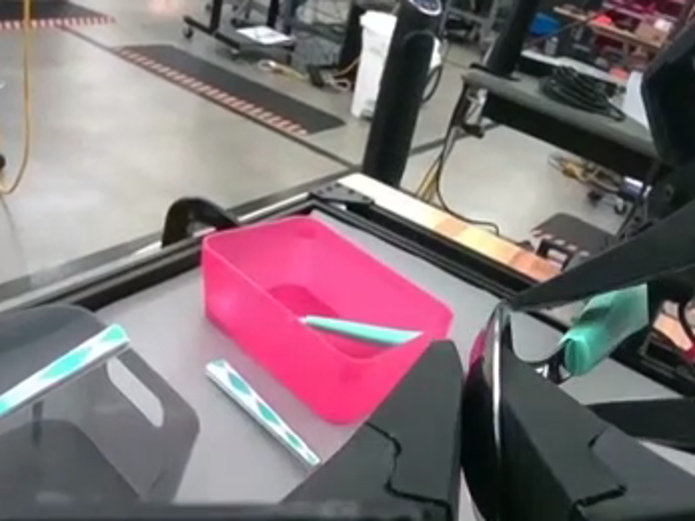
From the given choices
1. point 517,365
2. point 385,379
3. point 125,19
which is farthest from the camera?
point 125,19

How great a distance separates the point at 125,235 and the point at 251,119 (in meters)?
1.526

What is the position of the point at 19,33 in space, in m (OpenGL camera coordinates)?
(-1.931, 1.346, -4.000)

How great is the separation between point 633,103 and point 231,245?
0.777 m

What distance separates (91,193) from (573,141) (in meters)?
2.088

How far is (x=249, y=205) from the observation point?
2805 millimetres

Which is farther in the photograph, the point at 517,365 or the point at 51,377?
the point at 51,377

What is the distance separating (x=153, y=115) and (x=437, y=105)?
182.3 cm

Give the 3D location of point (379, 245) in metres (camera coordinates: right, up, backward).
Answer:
(0.038, 0.017, -0.731)

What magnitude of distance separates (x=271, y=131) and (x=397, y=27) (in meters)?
1.707

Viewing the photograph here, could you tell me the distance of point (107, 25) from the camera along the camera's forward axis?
4.662 metres

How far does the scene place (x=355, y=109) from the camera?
13.627ft

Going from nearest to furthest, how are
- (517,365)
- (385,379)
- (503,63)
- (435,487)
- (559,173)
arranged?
(435,487)
(517,365)
(385,379)
(503,63)
(559,173)

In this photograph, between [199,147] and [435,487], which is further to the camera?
[199,147]

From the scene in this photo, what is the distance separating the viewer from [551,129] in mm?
1000

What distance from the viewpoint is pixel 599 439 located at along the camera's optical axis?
6.9cm

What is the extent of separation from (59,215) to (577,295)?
2477 millimetres

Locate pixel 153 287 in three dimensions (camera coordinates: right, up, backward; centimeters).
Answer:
(-16.5, -2.3, -57.4)

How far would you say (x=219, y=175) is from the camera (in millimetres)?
2973

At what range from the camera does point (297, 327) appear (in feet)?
1.539

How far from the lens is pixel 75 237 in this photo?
2.297 meters

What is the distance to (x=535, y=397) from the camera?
8.1cm

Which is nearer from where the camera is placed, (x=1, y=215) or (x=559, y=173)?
(x=1, y=215)
